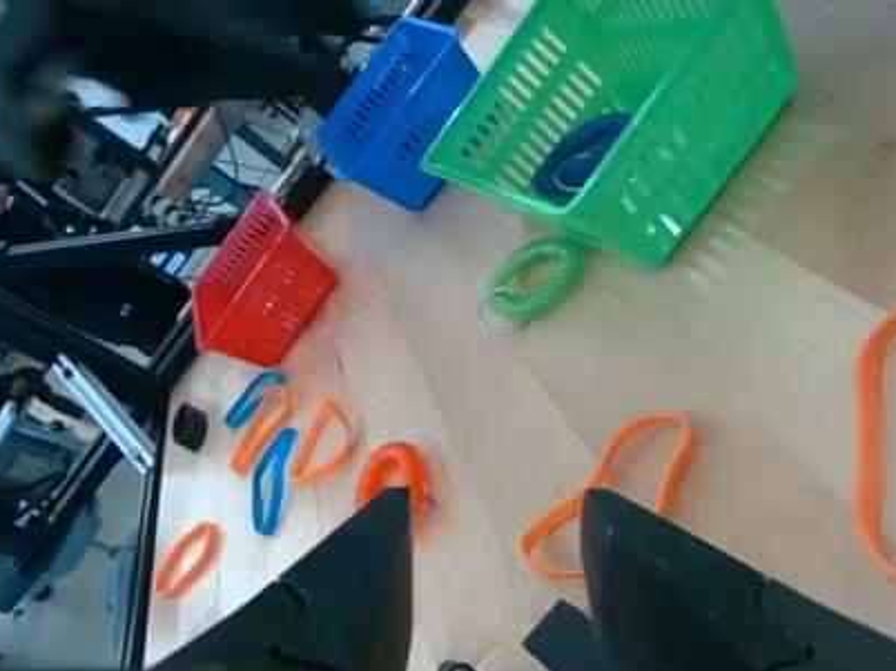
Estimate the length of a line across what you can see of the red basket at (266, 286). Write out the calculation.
True size ~ 10.2 cm
Opposite edges: (218, 351), (298, 236)
Size in pixels = sqrt((298 - 218)**2 + (351 - 236)**2) = 140 px
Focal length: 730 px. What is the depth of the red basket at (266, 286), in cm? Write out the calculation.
Depth = focal length * true size / size in pixels = 730 * 10.2 / 140 = 53.2 cm
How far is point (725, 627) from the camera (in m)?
0.066
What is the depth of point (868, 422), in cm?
18.9
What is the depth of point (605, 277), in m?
0.306
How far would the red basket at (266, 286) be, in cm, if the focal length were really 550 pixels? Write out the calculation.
Depth = focal length * true size / size in pixels = 550 * 10.2 / 140 = 40.1 cm
